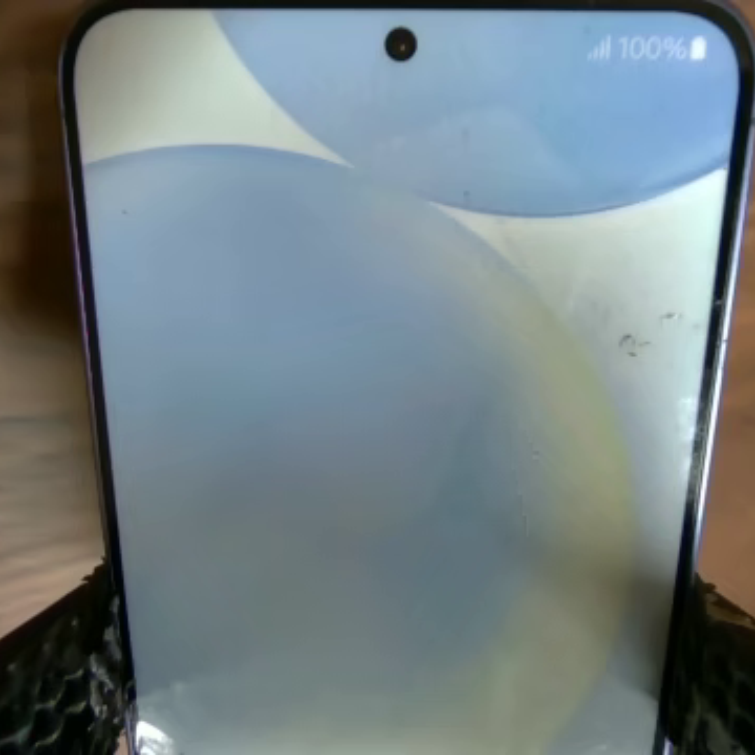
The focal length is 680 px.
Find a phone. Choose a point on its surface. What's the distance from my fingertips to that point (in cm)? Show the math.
Where the fingertips would meet: at (400, 620), depth ≈ 9.5 cm
Phone: at (412, 191), depth ≈ 7.8 cm
Ahead = object depth - fingertip depth = 7.8 - 9.5 = -1.7 cm
Right of the fingertips ≈ 0.2 cm
Down from the fingertips ≈ -5.5 cm
Distance = √(ahead² + right² + down²) = √((-1.7)² + 0.2² + (-5.5)²) = 5.8 cm
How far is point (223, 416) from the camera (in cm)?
8.5
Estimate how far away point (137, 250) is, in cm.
8.0
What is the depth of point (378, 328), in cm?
8.2
